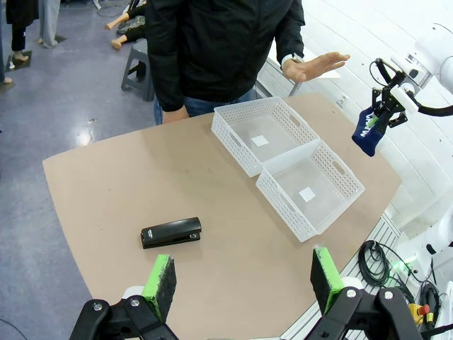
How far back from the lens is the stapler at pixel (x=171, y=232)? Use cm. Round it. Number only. 46
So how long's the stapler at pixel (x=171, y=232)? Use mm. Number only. 117
